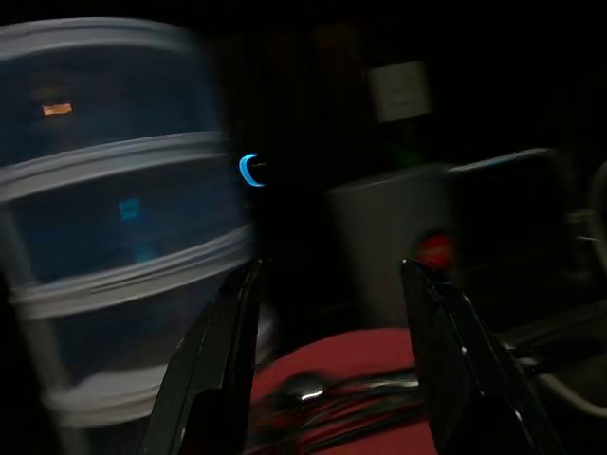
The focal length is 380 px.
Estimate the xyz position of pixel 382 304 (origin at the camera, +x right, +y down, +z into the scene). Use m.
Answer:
(0.080, 0.077, 0.386)

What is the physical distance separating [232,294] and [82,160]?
0.24 metres

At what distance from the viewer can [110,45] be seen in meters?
0.28

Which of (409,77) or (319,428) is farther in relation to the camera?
(409,77)

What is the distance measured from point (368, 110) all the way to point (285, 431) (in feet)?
1.46

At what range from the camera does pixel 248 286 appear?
0.09 m

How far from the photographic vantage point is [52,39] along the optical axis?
0.855ft

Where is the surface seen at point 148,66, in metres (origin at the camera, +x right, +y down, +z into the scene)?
(-0.135, -0.141, 0.323)

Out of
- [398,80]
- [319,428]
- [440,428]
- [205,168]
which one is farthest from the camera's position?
[398,80]

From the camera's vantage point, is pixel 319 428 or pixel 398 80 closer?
pixel 319 428

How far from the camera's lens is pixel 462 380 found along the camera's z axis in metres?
0.07

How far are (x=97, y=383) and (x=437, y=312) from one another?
33.4 centimetres

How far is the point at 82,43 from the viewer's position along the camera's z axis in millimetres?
268

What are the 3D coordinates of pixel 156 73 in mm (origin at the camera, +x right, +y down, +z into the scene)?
(-132, -139, 333)

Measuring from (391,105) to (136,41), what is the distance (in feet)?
1.24

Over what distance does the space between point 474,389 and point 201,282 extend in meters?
0.29

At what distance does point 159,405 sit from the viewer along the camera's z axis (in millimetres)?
64

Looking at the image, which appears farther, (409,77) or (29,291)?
(409,77)

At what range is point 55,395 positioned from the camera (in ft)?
1.04

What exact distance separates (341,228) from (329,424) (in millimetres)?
196

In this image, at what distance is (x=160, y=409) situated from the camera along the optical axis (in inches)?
2.48

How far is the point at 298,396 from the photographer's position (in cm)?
29.3

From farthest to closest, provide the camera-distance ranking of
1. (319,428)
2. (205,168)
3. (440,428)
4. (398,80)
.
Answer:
(398,80) → (205,168) → (319,428) → (440,428)
